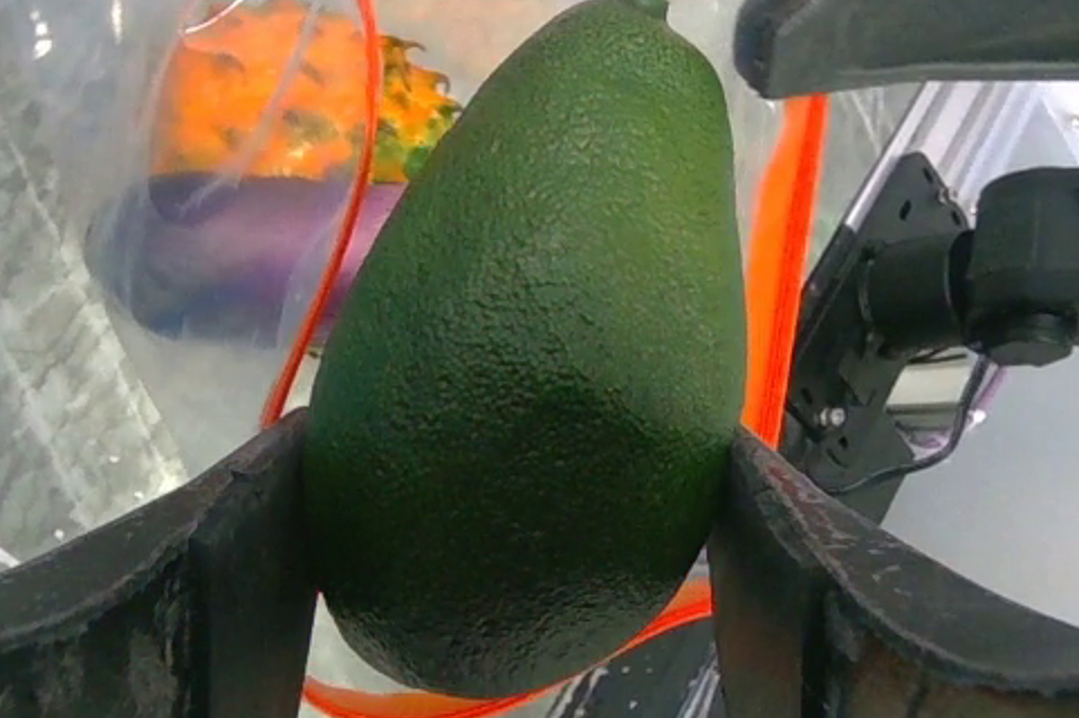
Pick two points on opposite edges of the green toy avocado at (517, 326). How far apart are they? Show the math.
Real span ≈ 5.1 cm
Edge pixels: (355, 282), (742, 389)
Span in the image = √((742 − 355)² + (389 − 282)²) = 402 px
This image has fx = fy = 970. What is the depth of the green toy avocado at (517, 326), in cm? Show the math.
Distance from the camera = focal length × real span / span in the image = 970 × 5.1 / 402 = 12.3 cm
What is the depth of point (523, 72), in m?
0.122
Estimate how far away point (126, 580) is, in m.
0.081
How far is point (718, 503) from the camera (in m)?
0.126
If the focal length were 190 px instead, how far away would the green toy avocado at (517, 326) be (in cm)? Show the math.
Distance from the camera = focal length × real span / span in the image = 190 × 5.1 / 402 = 2.4 cm
